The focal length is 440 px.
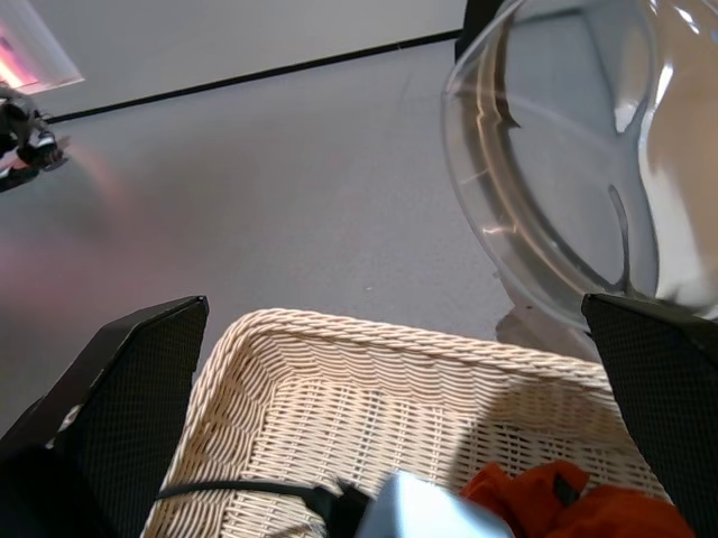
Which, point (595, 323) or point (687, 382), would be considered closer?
point (687, 382)

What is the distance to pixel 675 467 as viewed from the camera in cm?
7.4

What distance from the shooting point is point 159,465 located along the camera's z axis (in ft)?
0.26

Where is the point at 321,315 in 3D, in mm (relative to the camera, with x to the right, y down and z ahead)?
(-25, 34, 317)

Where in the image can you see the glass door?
(583,168)

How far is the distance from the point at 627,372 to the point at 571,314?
26.3 cm

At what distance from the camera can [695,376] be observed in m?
0.07

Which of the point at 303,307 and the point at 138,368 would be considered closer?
the point at 138,368

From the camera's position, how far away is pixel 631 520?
0.681 feet

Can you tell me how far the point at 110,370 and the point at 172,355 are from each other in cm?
1.8

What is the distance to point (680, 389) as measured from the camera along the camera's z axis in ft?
0.24

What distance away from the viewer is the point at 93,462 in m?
0.06

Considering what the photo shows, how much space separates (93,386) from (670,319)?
9.5 cm

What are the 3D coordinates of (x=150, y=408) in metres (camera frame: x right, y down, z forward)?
(-0.036, 0.025, 0.077)

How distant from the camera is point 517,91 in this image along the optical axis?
1.094ft

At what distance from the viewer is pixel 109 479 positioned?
0.07 m

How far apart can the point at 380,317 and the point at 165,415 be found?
0.75 meters

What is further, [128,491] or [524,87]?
[524,87]
